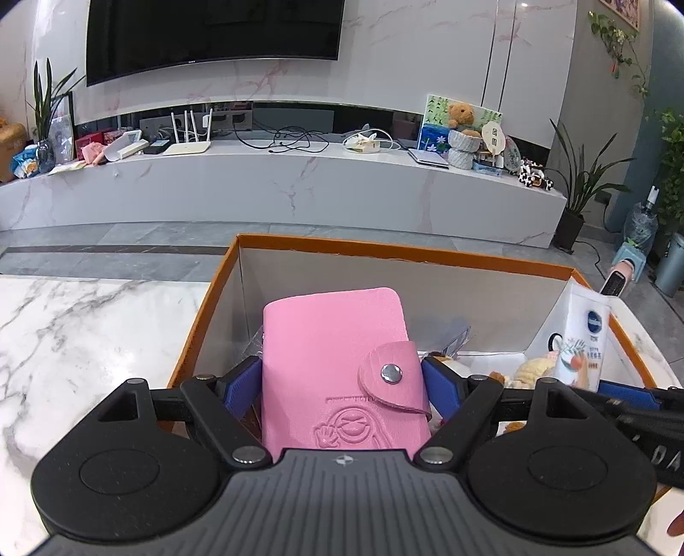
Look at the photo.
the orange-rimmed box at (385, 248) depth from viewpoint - 22.2 centimetres
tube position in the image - (582, 338)
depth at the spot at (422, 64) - 110.3 centimetres
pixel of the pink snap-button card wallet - (338, 368)
